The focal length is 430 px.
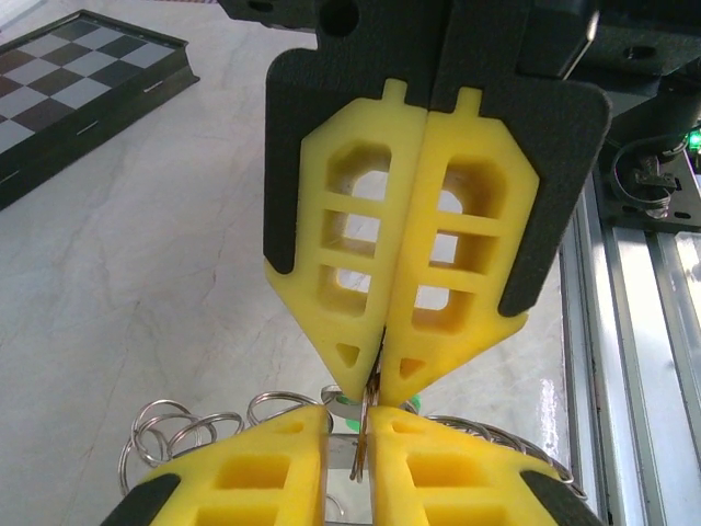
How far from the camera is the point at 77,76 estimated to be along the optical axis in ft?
1.354

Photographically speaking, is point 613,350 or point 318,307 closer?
point 318,307

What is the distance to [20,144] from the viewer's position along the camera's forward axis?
0.351 m

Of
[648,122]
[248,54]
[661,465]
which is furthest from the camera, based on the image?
[248,54]

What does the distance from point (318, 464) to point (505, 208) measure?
0.165 feet

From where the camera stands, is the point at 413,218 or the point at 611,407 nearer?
the point at 413,218

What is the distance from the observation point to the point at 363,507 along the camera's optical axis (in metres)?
0.214

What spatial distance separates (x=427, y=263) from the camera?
76mm

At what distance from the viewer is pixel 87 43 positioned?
1.495 feet

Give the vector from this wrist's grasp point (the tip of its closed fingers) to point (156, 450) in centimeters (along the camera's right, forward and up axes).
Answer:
(-10.5, 14.2, -6.8)

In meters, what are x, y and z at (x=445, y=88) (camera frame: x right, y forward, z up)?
(0.015, 0.063, 0.026)

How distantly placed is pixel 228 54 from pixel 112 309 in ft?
1.168

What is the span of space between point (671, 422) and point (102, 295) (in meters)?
0.361

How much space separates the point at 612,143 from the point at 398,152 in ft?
1.161

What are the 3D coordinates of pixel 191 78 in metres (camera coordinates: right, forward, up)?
(-0.167, 0.466, 0.203)

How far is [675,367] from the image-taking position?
25.1cm

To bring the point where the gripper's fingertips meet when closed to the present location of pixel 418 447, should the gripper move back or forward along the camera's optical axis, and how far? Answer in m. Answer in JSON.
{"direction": "back", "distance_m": 0.021}

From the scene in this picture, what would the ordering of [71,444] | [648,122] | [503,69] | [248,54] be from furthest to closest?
[248,54] > [648,122] > [71,444] > [503,69]

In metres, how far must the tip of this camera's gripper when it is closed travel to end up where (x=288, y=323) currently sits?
0.191

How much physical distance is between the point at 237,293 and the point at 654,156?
33.8 cm

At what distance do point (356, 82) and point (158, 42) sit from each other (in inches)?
18.87

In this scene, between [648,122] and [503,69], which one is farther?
[648,122]

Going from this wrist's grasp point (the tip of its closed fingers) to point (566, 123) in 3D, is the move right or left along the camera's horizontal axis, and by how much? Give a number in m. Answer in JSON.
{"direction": "right", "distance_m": 0.032}

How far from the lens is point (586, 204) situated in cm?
33.1

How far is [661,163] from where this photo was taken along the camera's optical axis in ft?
1.113

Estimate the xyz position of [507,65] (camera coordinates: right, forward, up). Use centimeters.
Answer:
(2.3, 6.0, 2.8)

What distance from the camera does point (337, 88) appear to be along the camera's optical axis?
0.217 feet
